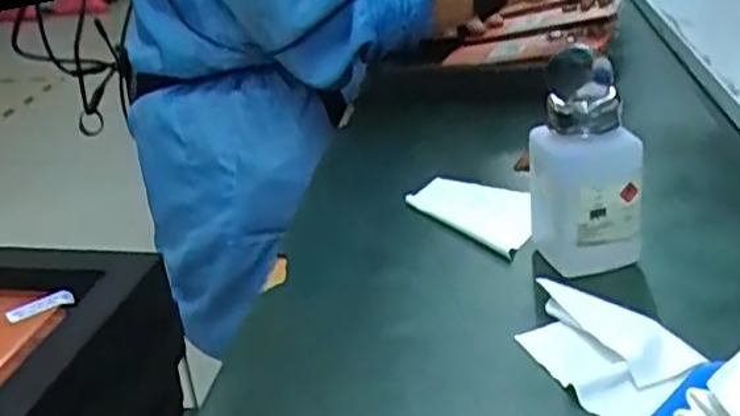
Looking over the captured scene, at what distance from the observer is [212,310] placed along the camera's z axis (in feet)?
3.347

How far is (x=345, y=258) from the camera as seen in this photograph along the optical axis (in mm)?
481

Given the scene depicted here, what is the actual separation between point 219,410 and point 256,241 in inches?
21.75

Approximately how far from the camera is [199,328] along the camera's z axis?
104.3 cm

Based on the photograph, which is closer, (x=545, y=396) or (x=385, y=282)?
(x=545, y=396)

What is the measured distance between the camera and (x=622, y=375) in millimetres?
367

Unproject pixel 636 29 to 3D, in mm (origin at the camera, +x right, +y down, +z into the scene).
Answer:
(311, -208, 912)

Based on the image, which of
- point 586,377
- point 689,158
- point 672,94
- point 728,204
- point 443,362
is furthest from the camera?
point 672,94

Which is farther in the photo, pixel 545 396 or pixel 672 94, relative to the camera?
pixel 672 94

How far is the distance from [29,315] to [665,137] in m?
0.549

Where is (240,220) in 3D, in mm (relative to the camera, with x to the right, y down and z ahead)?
(-151, 15, 910)

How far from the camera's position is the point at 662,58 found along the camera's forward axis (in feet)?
2.643

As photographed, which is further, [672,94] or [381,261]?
[672,94]

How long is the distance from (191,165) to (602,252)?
2.002 ft

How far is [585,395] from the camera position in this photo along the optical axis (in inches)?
14.35

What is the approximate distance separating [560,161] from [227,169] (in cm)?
50.3

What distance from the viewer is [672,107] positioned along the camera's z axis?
28.31 inches

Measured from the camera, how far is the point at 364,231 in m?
0.523

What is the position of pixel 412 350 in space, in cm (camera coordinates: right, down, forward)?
(2.3, 7.7, 42.0)

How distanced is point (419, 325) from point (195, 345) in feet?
2.229

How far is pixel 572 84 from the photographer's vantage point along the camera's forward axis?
42.8cm

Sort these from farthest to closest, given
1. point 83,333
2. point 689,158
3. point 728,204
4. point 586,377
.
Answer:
point 689,158 → point 728,204 → point 586,377 → point 83,333
